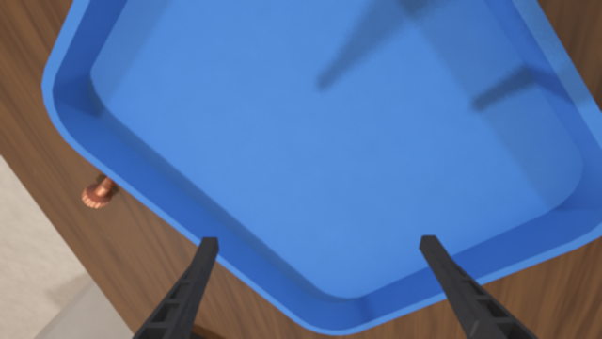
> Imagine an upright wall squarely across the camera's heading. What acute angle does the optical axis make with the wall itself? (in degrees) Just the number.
30
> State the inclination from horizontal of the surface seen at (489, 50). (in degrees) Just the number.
0
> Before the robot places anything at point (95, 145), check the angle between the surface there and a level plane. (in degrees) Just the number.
90
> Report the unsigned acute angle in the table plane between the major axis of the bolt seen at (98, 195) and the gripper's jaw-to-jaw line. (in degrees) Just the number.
42
